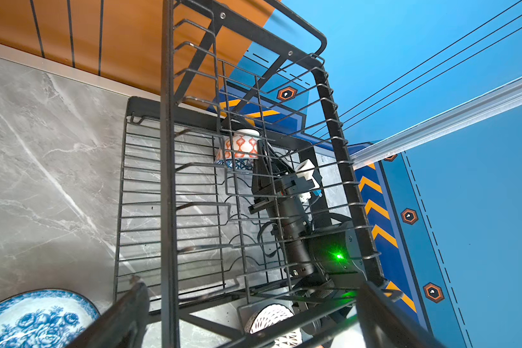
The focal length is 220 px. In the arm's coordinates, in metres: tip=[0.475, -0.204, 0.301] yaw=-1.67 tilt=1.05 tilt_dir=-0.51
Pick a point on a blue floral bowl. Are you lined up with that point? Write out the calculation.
Blue floral bowl: at (20, 332)
Spot straight below the gripper: (135, 288)
Error right in the image ≈ -0.104 m
Error up in the image ≈ -0.037 m
Image right, in the arm's axes = (cos(yaw), sin(yaw)) = (cos(-1.67), sin(-1.67)) = (-0.099, -0.995)
Image up, in the arm's axes = (-sin(yaw), cos(yaw)) = (0.995, -0.099)
Move = error right · image right + error up · image up = -0.104 · (-0.099, -0.995) + (-0.037) · (0.995, -0.099) = (-0.027, 0.107) m
Target = tip + move = (0.475, -0.204) + (-0.027, 0.107) = (0.448, -0.097) m
Distance to move = √((-0.027)² + 0.107²) = 0.110 m
Lined up (within 0.02 m)? 0.110 ≥ 0.02, so no
